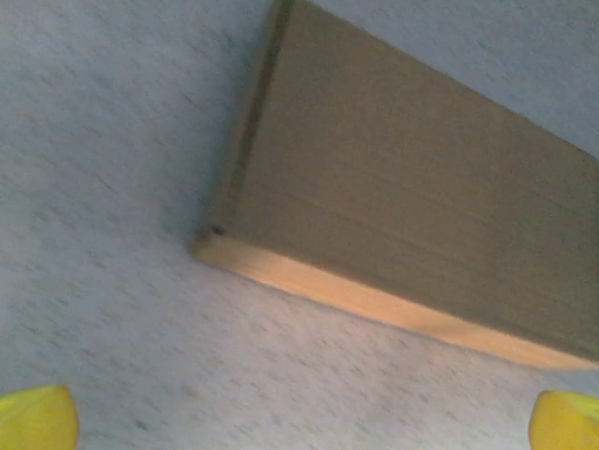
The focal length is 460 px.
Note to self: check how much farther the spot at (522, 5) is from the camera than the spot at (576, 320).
16.6 cm
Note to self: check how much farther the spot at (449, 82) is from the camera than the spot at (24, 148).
6.8 cm
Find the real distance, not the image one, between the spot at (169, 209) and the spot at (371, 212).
11.5 cm
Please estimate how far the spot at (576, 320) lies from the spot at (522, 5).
33.0 cm
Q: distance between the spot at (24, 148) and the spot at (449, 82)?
26.2 cm
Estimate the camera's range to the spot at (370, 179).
26.2 cm
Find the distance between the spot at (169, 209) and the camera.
26.4 cm
